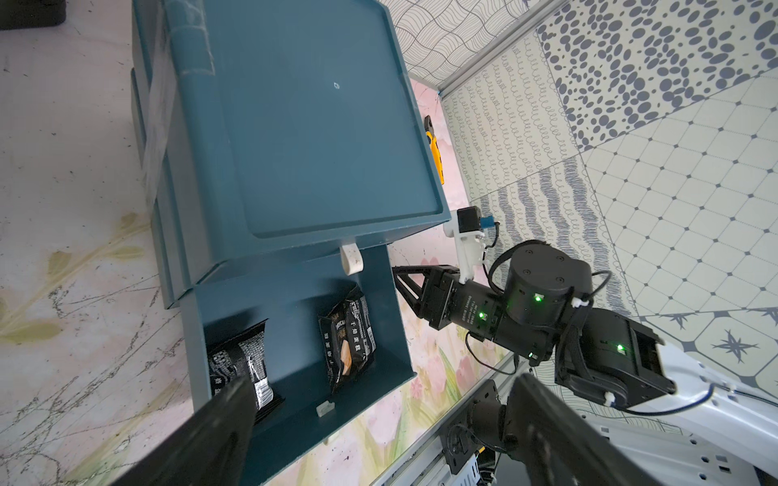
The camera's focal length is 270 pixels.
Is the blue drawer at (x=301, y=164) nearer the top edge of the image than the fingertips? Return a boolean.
true
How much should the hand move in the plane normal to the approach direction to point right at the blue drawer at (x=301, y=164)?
left: 4.7 centimetres, then up: 5.2 centimetres
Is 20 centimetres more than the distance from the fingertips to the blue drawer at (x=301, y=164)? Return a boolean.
true
